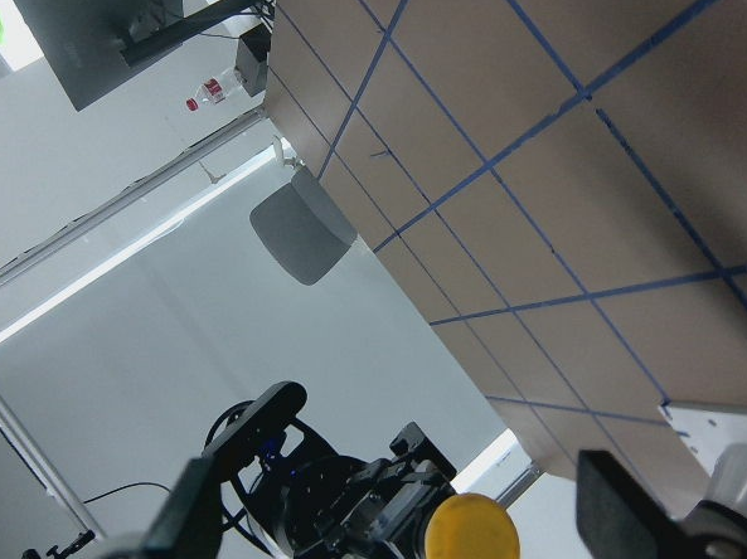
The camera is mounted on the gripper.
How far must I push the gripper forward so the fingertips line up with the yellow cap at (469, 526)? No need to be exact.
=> About 4 in.
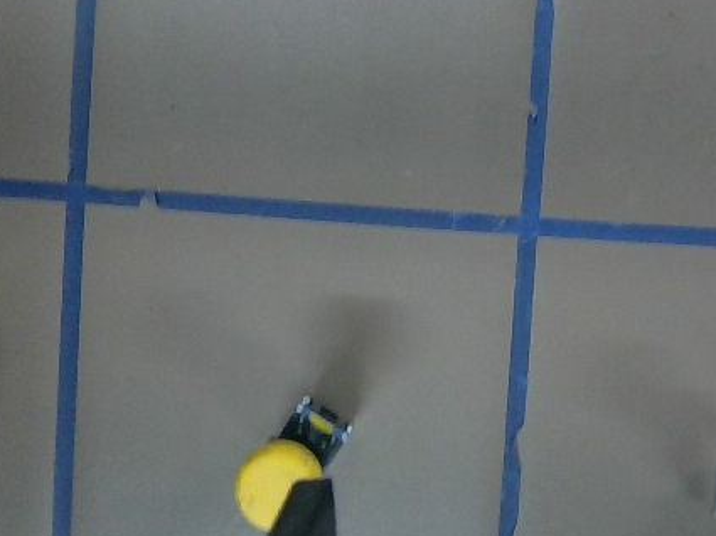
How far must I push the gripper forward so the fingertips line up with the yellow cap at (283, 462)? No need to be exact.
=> About 7 in.
